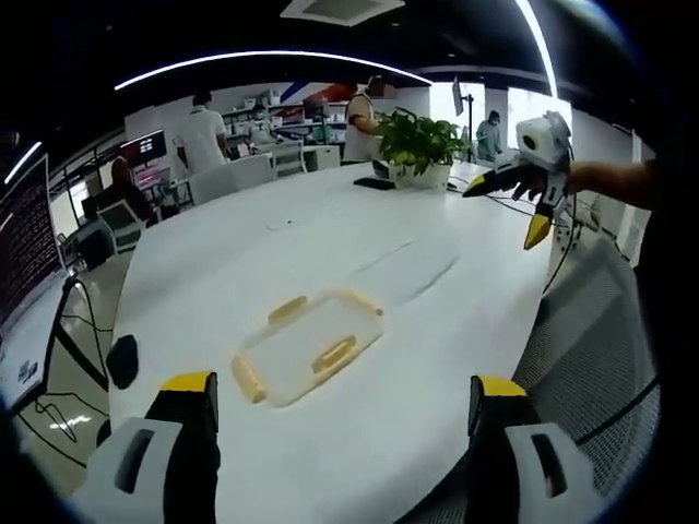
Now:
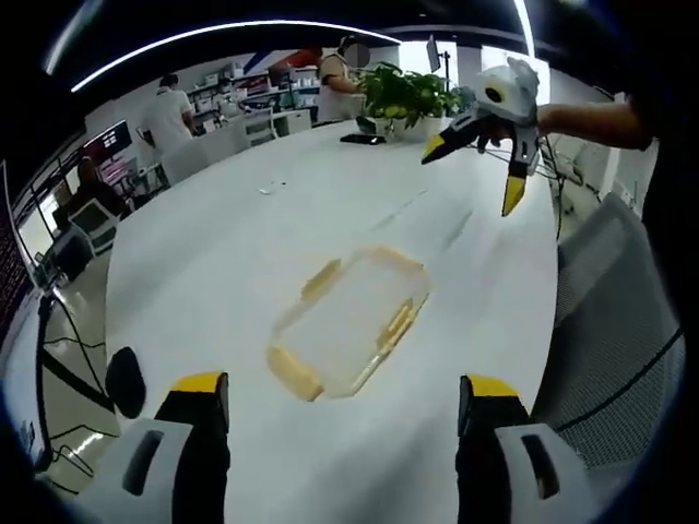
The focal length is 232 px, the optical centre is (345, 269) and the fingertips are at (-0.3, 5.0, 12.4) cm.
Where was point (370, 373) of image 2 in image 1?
[307, 392]
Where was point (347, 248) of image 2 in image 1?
[320, 287]
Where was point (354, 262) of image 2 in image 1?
[323, 301]
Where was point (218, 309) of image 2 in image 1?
[208, 321]
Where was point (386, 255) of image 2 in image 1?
[351, 298]
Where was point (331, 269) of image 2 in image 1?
[297, 304]
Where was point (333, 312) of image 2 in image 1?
[292, 339]
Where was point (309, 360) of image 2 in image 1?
[263, 373]
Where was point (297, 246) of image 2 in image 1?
[282, 280]
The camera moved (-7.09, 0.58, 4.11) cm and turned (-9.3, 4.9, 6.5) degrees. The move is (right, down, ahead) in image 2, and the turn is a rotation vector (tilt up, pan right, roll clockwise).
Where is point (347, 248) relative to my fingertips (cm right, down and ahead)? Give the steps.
In image 1: (320, 287)
Lens distortion: small
Corrected for the turn = (320, 287) rotated by (9.3, -4.9, -6.5) degrees = (300, 253)
Disparity in x = 300 - 347 = -47 px
Pixels from centre = 300 - 345 = -45 px
Depth = (focal length * move right - pixels from centre * move ahead) / disparity = (232 * (-7.09) - (-45) * 4.11) / (-47) = (-1644.88 - (-184.95)) / (-47) = -1459.93 / (-47) = 31.1 cm
Right of the camera = (x - centre x) * depth / focal length = (347 - 345) * 31.1 / 232 = 0.3 cm
Down from the camera = (y - centre y) * depth / focal length = (248 - 269) * 31.1 / 232 = -2.8 cm
Offset = (right, down, depth) - fingertips = (0.3, -2.8, 31.1) - (-0.3, 5.0, 12.4) = (0.6, -7.8, 18.7) cm
If I closed now, would that point be between the fingertips? no
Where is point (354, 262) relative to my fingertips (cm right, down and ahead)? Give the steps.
In image 1: (323, 301)
Lens distortion: small
Corrected for the turn = (323, 301) rotated by (9.3, -4.9, -6.5) degrees = (305, 267)
Disparity in x = 305 - 354 = -49 px
Pixels from centre = 305 - 345 = -40 px
Depth = (focal length * move right - pixels from centre * move ahead) / disparity = (232 * (-7.09) - (-40) * 4.11) / (-49) = (-1644.88 - (-164.4)) / (-49) = -1480.48 / (-49) = 30.2 cm
Right of the camera = (x - centre x) * depth / focal length = (354 - 345) * 30.2 / 232 = 1.2 cm
Down from the camera = (y - centre y) * depth / focal length = (262 - 269) * 30.2 / 232 = -0.9 cm
Offset = (right, down, depth) - fingertips = (1.2, -0.9, 30.2) - (-0.3, 5.0, 12.4) = (1.5, -5.9, 17.8) cm
If I closed now, would that point be between the fingertips? no
